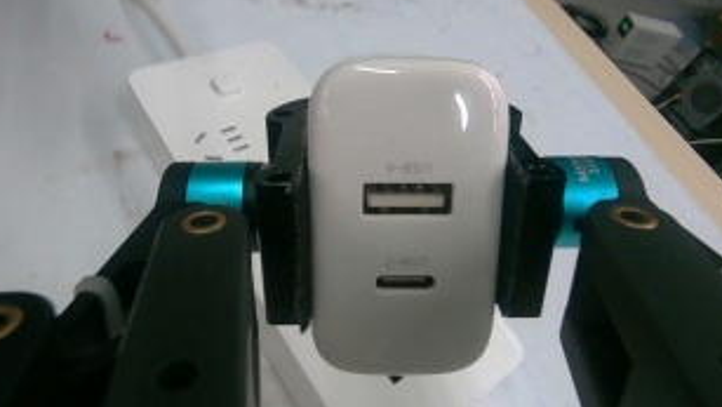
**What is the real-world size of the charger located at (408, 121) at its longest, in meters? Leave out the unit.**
0.054

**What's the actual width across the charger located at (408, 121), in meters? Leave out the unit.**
0.030

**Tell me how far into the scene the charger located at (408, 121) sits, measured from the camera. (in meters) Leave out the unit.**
0.080

